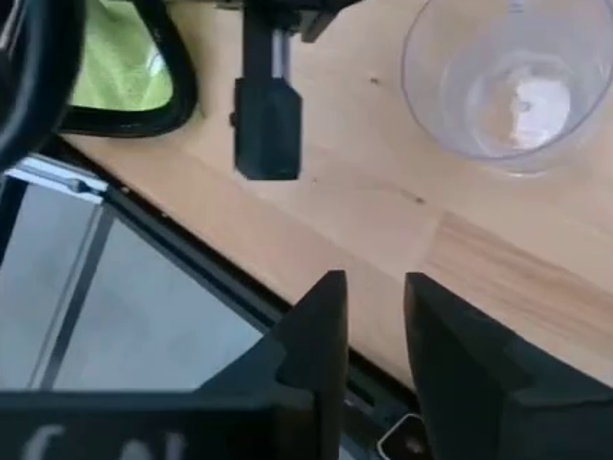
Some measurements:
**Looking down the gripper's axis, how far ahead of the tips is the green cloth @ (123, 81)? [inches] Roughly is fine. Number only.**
11

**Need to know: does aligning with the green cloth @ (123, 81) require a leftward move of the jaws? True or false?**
true

